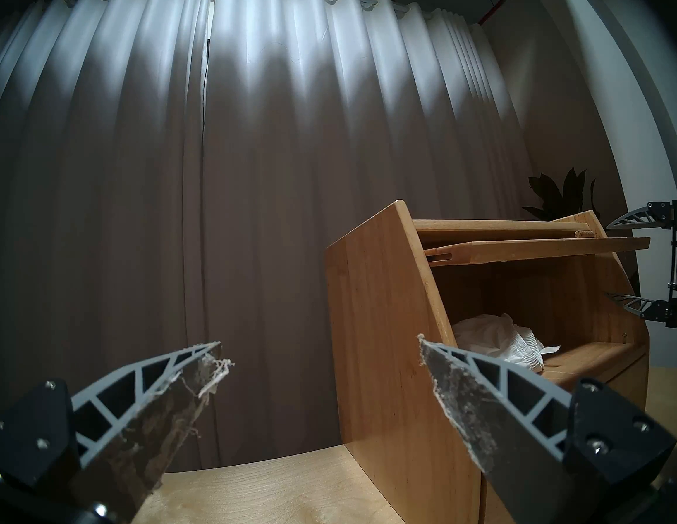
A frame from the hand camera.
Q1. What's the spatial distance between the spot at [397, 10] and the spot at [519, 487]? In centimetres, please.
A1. 238.2

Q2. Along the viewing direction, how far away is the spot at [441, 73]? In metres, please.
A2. 1.583

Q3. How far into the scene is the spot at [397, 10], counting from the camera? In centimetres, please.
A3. 166.3

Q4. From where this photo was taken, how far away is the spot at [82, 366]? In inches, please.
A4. 31.2

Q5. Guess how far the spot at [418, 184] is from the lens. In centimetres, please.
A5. 138.3

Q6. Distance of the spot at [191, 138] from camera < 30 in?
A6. no

